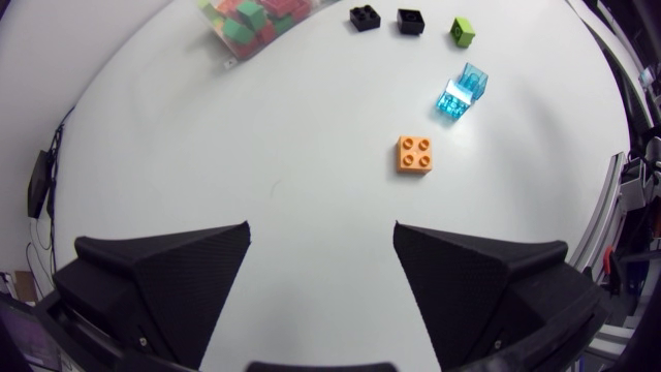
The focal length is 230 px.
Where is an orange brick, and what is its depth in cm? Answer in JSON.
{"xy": [415, 155], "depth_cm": 20.8}
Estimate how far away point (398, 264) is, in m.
0.201
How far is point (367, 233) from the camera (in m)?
0.212
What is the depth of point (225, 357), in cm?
19.2
